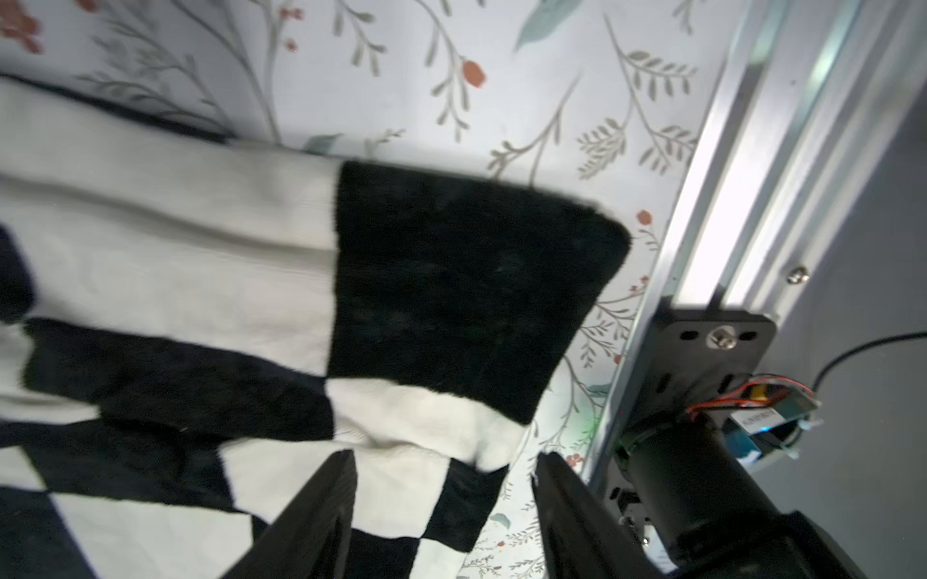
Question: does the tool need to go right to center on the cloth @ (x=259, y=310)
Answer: no

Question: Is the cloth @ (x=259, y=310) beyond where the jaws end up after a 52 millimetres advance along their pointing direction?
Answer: yes

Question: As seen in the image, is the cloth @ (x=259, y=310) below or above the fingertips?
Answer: above

